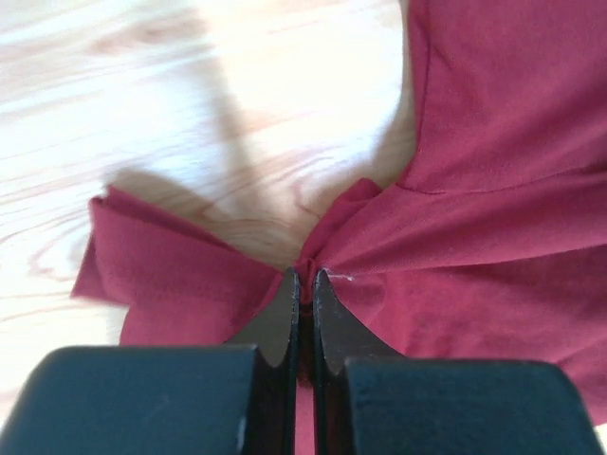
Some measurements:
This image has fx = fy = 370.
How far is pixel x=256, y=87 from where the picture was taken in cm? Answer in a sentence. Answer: Pixel x=256, y=87 is at a depth of 13.7 centimeters.
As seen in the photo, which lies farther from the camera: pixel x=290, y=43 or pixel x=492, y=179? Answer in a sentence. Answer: Measured from the camera, the farther of pixel x=290, y=43 and pixel x=492, y=179 is pixel x=492, y=179.
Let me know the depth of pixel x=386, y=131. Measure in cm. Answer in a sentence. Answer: The estimated depth of pixel x=386, y=131 from the camera is 15.1 centimeters.
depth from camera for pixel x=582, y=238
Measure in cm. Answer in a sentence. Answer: In camera coordinates, pixel x=582, y=238 has a depth of 16.0 centimeters.
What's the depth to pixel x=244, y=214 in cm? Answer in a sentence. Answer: Pixel x=244, y=214 is at a depth of 15.8 centimeters.
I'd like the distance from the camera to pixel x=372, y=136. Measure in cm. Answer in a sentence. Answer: The distance between the lens and pixel x=372, y=136 is 15.1 centimeters.
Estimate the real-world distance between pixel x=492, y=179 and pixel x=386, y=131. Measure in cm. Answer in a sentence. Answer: In the real scene, pixel x=492, y=179 and pixel x=386, y=131 are separated by 5.0 centimeters, point to point.
